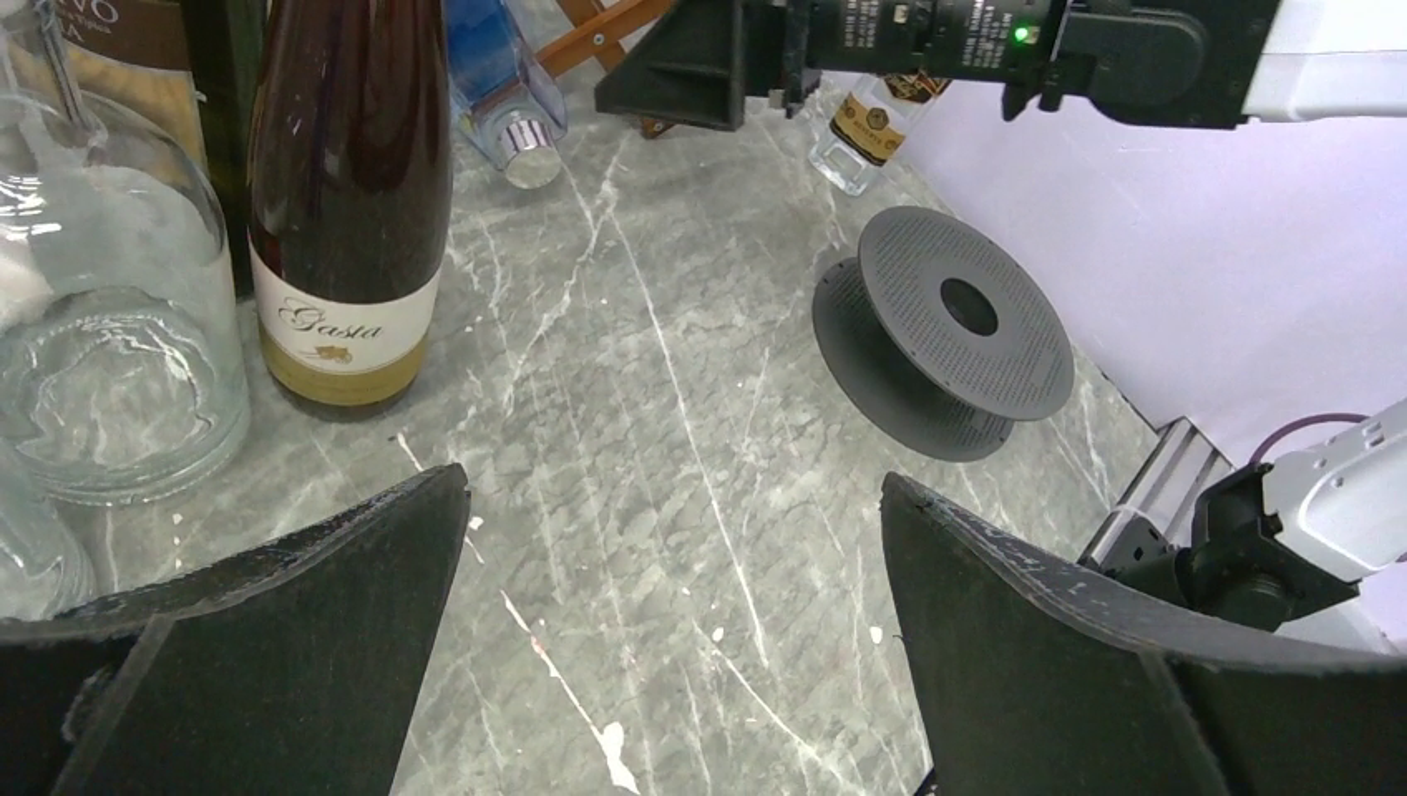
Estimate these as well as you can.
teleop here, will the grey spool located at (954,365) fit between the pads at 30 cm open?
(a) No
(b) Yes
b
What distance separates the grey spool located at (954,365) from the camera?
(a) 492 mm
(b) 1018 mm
a
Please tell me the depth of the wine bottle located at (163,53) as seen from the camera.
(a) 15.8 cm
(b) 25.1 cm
b
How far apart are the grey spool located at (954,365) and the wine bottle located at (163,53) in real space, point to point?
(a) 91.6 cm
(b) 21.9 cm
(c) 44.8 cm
c
